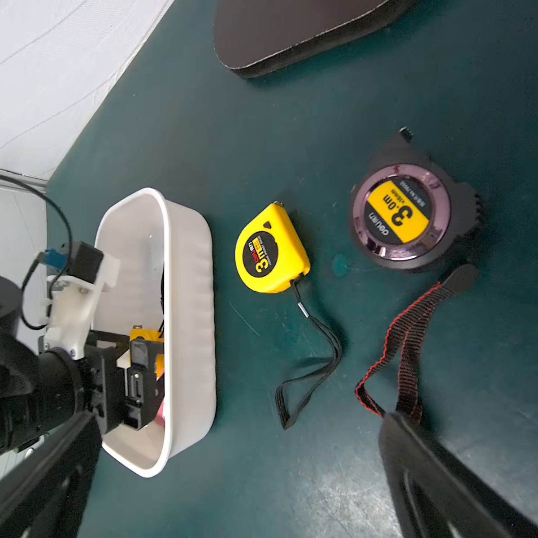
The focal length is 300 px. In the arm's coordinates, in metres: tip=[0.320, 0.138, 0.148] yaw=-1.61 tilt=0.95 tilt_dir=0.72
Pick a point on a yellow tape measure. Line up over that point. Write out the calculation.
Yellow tape measure: at (272, 260)
Spot straight below the gripper: (386, 376)
Offset right in the image ≈ -0.067 m
Offset up in the image ≈ 0.074 m
Image right, in the arm's axes = (cos(yaw), sin(yaw)) = (cos(-1.61), sin(-1.61)) = (-0.039, -0.999)
Image up, in the arm's axes = (-sin(yaw), cos(yaw)) = (0.999, -0.039)
Move = offset right · image right + offset up · image up = -0.067 · (-0.039, -0.999) + 0.074 · (0.999, -0.039) = (0.077, 0.064) m
New position = tip + move = (0.320, 0.138) + (0.077, 0.064) = (0.397, 0.202) m
Length of the move = √(0.077² + 0.064²) = 0.100 m
Lined up before moving (within 0.02 m)? 0.100 ≥ 0.02, so no
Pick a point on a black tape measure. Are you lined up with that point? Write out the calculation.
Black tape measure: at (416, 219)
Spot straight below the gripper: (386, 376)
Offset right in the image ≈ 0.034 m
Offset up in the image ≈ 0.081 m
Image right, in the arm's axes = (cos(yaw), sin(yaw)) = (cos(-1.61), sin(-1.61)) = (-0.039, -0.999)
Image up, in the arm's axes = (-sin(yaw), cos(yaw)) = (0.999, -0.039)
Move = offset right · image right + offset up · image up = 0.034 · (-0.039, -0.999) + 0.081 · (0.999, -0.039) = (0.080, -0.037) m
New position = tip + move = (0.320, 0.138) + (0.080, -0.037) = (0.400, 0.101) m
Length of the move = √(0.080² + (-0.037)²) = 0.088 m
Lined up (within 0.02 m)? 0.088 ≥ 0.02, so no
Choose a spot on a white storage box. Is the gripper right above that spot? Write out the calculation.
White storage box: at (156, 234)
Spot straight below the gripper: (386, 376)
Offset right in the image ≈ -0.274 m
Offset up in the image ≈ 0.135 m
Image right, in the arm's axes = (cos(yaw), sin(yaw)) = (cos(-1.61), sin(-1.61)) = (-0.039, -0.999)
Image up, in the arm's axes = (-sin(yaw), cos(yaw)) = (0.999, -0.039)
Move = offset right · image right + offset up · image up = -0.274 · (-0.039, -0.999) + 0.135 · (0.999, -0.039) = (0.146, 0.268) m
New position = tip + move = (0.320, 0.138) + (0.146, 0.268) = (0.466, 0.406) m
Length of the move = √(0.146² + 0.268²) = 0.305 m
Lined up (within 0.02 m)? 0.305 ≥ 0.02, so no
